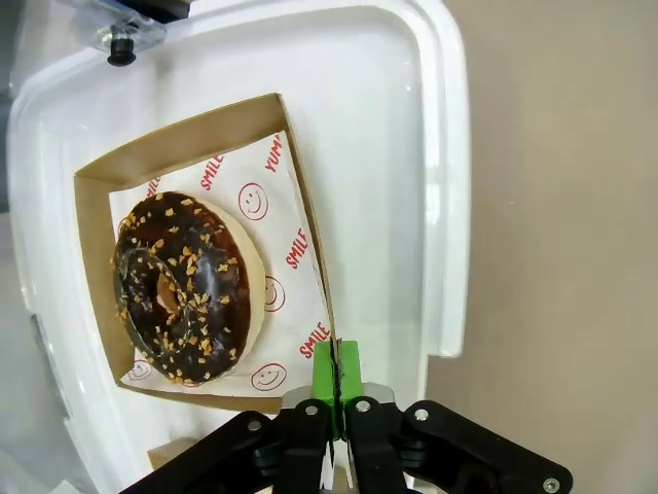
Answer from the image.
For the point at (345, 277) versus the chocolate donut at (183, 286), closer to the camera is the chocolate donut at (183, 286).
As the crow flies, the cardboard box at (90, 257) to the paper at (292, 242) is 123mm.
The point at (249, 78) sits 171mm from the camera.
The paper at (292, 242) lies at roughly 172mm from the camera.
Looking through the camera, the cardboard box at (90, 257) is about 187mm away.
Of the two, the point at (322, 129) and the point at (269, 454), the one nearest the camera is the point at (269, 454).
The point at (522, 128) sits 158mm from the camera.
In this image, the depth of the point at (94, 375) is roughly 244mm.
